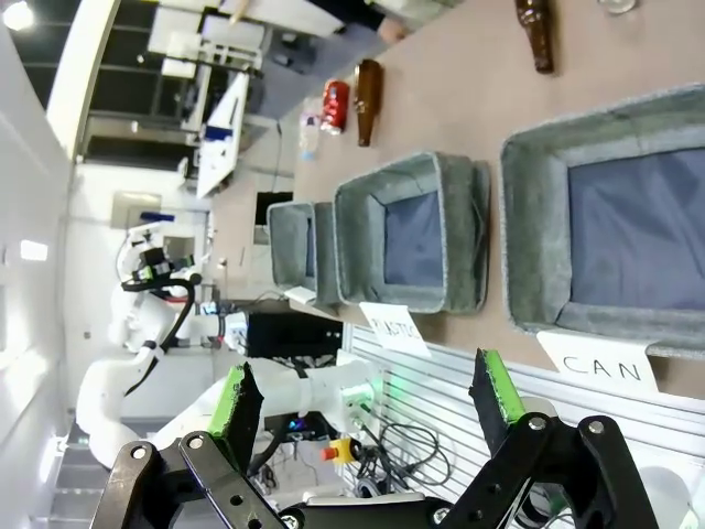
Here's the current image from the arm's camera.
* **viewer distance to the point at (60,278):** 451.8 centimeters
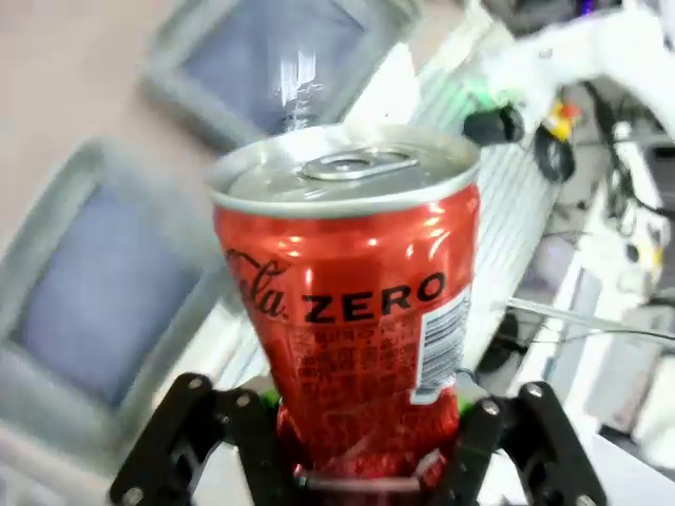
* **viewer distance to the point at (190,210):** 40.2 centimeters
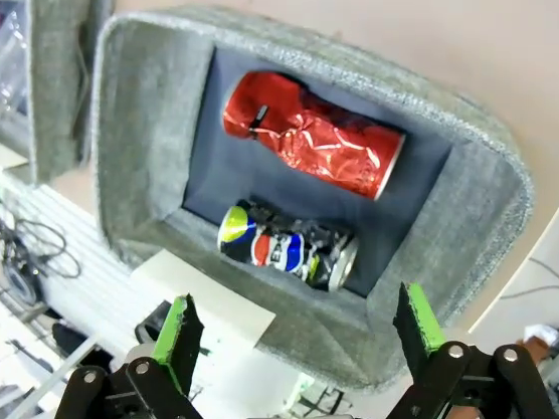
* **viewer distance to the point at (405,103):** 15.7 centimeters
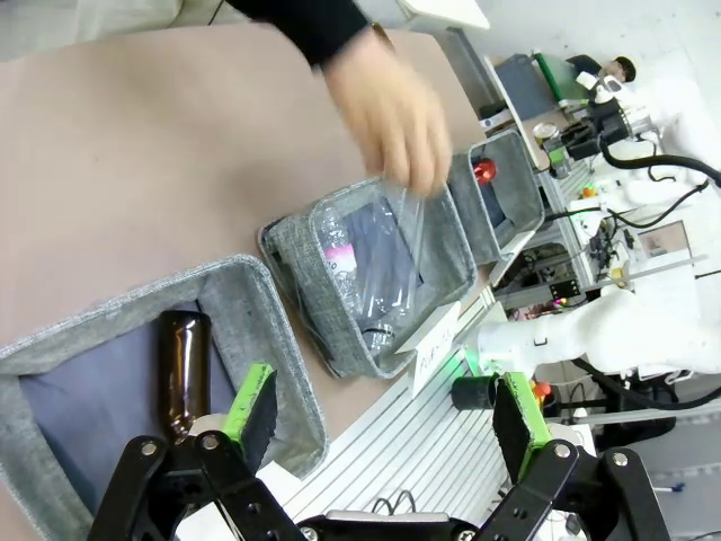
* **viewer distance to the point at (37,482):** 25.2 centimeters
